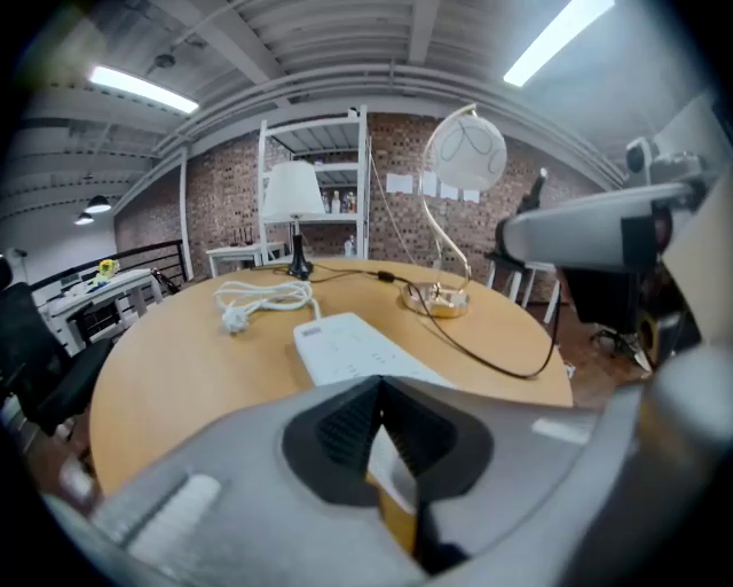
### Tell which is farther away: point [318, 143] or point [399, 357].
Point [318, 143].

### Which lies at the greater depth: point [392, 344] or point [379, 290]?
Point [379, 290].

### Give me the direct distance from point [387, 306] to point [260, 282]. [cm]
~38.5 cm.

### At what distance from the camera does point [260, 282] appear, in cm?
~45.7 cm.

### From this vantage point, how far off is point [289, 283], in cm?
~31.9 cm.

